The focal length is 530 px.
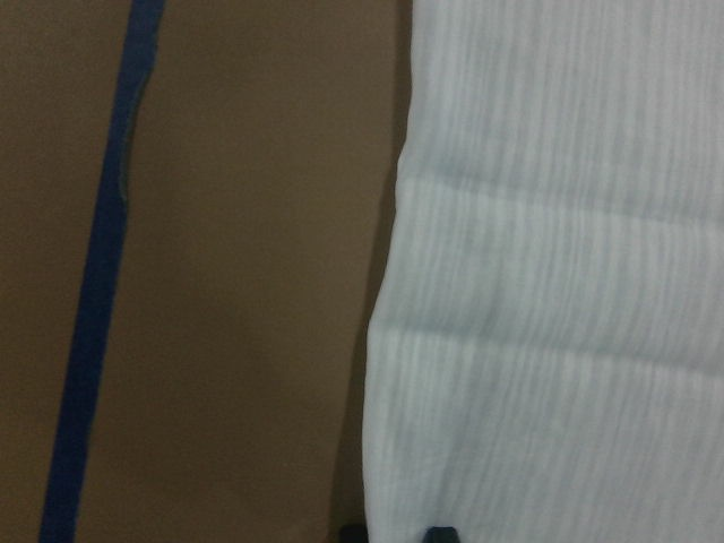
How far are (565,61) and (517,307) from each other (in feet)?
0.24

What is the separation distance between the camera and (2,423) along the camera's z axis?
148 millimetres

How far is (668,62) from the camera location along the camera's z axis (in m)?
0.16

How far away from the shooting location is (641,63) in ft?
0.52

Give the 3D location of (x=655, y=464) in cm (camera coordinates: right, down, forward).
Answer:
(8.6, 5.5, 15.3)

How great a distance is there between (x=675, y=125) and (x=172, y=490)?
182 mm

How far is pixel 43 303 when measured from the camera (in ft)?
0.49

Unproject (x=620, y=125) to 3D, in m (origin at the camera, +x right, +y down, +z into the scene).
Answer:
(0.077, -0.044, 0.156)

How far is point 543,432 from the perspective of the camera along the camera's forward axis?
0.15 metres

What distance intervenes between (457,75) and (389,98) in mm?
21

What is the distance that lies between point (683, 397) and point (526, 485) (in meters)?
0.05

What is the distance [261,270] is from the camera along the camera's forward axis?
0.500 feet

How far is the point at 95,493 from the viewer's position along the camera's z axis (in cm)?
14.8

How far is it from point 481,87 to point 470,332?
0.07 m

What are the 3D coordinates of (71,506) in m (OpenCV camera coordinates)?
(-0.082, 0.066, 0.148)

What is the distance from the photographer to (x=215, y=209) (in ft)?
0.50

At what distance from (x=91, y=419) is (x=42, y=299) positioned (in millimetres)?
37

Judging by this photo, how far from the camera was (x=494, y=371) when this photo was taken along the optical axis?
0.498 feet
